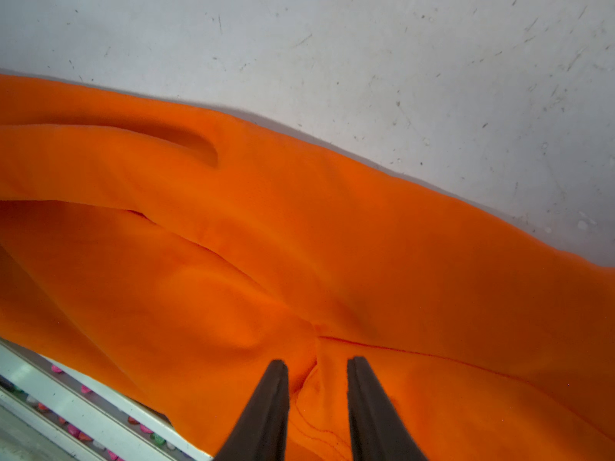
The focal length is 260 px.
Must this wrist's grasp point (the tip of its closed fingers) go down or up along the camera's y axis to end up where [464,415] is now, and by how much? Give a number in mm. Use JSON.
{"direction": "down", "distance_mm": 41}

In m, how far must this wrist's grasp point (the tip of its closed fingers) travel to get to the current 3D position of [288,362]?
0.066

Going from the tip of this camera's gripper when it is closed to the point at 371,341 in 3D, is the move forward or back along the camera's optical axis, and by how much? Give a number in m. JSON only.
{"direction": "forward", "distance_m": 0.049}

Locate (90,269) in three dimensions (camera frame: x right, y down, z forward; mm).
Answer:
(-139, 23, 171)

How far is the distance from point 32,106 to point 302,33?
0.621ft

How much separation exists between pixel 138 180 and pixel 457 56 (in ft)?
0.649

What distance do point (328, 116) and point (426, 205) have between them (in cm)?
7.7

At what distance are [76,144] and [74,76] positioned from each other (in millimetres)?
69

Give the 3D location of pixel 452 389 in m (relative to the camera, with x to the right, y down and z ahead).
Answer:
(0.077, 0.078, 0.136)

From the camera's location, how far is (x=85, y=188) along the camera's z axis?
16.0cm

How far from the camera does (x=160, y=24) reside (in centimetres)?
17.2

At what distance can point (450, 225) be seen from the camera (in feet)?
0.463

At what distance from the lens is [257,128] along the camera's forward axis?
0.497 feet

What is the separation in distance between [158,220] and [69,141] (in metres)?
0.062

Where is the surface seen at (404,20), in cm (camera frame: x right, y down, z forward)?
(5.9, -11.7, 15.1)

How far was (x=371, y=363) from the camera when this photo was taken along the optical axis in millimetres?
145

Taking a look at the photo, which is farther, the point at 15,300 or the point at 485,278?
the point at 15,300

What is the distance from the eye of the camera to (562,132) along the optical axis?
0.468ft

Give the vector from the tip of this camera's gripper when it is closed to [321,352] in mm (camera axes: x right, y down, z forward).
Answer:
(4, 18, 56)

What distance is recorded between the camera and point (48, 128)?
15.2 centimetres

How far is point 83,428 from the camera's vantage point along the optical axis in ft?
0.651

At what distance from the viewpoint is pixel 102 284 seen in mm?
169

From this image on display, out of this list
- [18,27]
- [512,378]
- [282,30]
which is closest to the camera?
[512,378]

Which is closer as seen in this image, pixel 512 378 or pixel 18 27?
pixel 512 378

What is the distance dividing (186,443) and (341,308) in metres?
0.151

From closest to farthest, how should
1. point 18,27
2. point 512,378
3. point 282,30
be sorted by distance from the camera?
point 512,378 → point 282,30 → point 18,27

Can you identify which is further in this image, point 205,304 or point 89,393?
point 89,393
